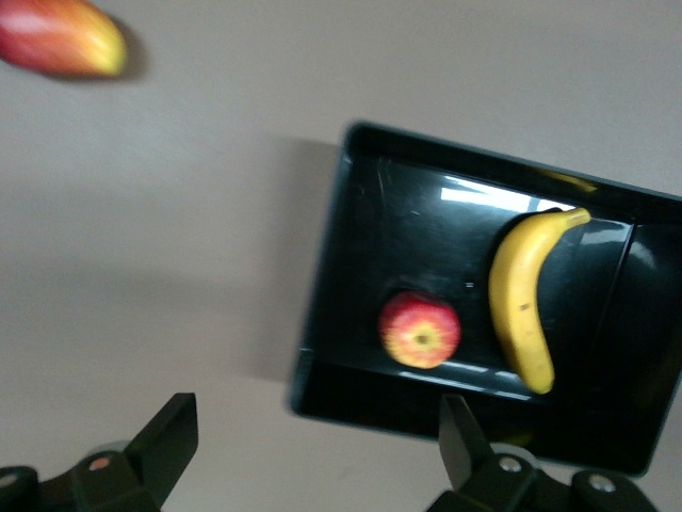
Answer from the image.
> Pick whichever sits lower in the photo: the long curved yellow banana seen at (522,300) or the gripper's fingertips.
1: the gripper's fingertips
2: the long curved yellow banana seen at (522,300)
1: the gripper's fingertips
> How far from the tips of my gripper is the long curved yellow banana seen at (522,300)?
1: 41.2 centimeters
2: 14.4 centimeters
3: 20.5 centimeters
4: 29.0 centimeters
4: 29.0 centimeters
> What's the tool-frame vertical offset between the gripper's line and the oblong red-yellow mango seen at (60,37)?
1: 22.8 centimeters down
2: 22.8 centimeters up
2: 22.8 centimeters up
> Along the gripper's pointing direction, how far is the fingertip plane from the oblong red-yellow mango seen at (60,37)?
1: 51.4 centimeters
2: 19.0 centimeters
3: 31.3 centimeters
2: 19.0 centimeters
